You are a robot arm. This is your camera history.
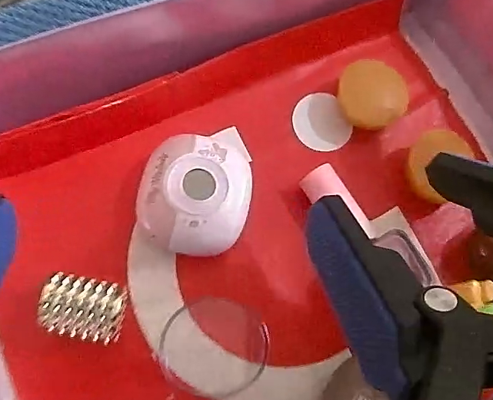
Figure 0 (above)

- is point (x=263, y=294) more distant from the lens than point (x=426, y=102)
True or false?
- False.
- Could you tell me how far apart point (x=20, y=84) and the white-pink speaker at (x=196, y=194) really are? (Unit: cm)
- Roughly 8.5 cm.
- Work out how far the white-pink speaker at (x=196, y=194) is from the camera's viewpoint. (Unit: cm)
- Roughly 19.3 cm.
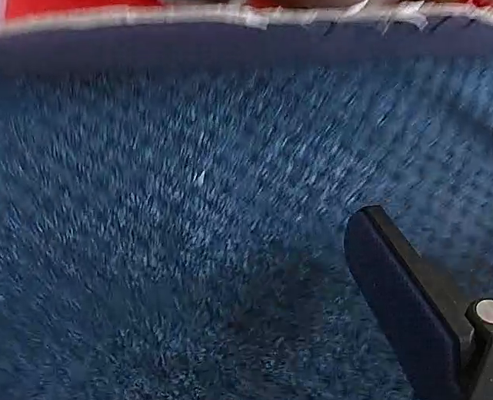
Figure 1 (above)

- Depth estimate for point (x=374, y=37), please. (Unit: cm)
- Roughly 14.0 cm.
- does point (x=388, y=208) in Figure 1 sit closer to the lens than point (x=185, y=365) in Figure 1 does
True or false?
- False.
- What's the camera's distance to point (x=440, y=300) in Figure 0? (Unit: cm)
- Roughly 8.3 cm.
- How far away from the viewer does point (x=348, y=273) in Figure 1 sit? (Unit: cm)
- Roughly 13.7 cm.
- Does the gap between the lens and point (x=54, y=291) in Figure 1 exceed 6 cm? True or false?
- True.
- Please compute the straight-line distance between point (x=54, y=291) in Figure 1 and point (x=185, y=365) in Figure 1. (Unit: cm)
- Roughly 3.9 cm.
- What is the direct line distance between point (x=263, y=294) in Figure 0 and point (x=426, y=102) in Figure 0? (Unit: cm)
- Roughly 13.8 cm.
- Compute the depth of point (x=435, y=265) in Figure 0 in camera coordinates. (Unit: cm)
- Roughly 22.2 cm.
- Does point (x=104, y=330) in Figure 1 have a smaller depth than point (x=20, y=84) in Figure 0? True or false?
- True.
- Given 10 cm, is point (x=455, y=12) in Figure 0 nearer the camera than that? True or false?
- False.
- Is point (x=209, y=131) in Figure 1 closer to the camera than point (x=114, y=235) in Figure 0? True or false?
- True.
